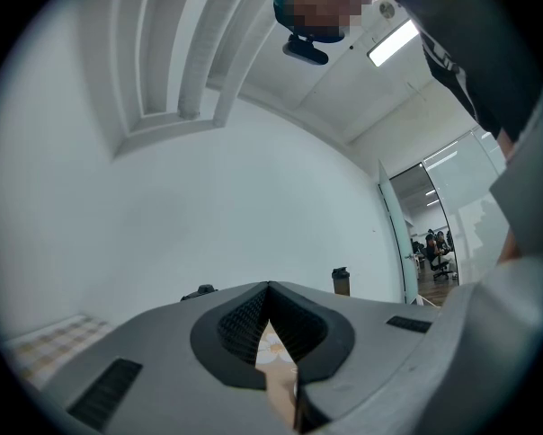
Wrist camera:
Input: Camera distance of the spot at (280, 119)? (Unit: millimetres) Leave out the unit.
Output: 1121
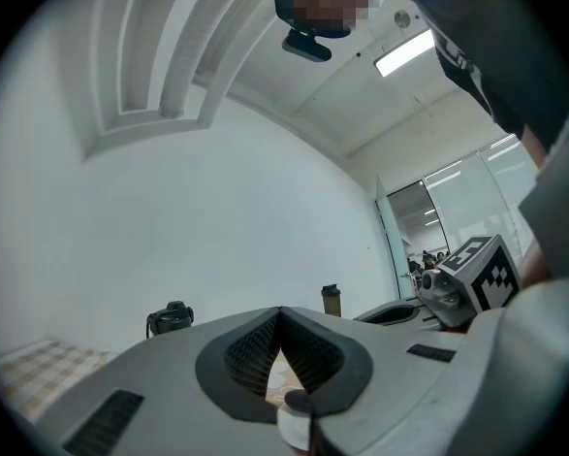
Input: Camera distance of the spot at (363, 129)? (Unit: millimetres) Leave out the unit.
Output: 2106
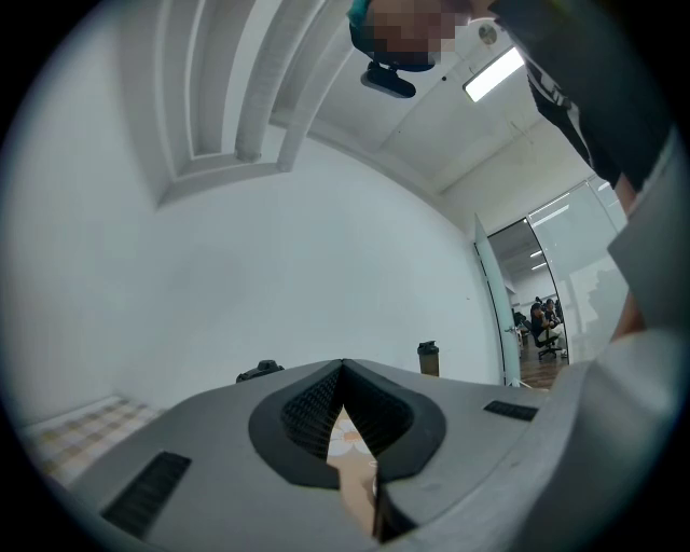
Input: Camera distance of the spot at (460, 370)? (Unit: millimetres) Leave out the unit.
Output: 963
